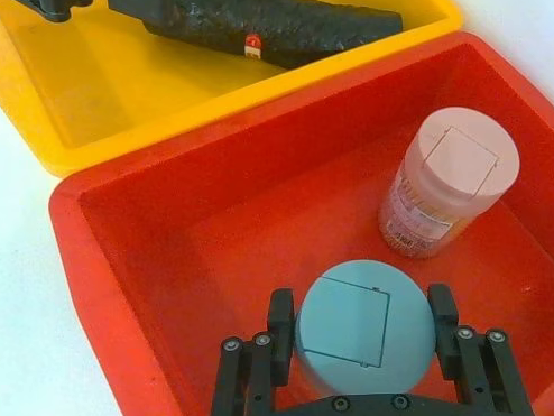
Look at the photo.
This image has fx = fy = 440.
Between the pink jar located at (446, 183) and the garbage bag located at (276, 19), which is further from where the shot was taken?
the garbage bag

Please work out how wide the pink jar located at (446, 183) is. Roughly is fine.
4 cm

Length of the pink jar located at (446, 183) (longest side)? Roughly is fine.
9 cm

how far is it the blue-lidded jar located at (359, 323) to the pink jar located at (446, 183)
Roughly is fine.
7 cm

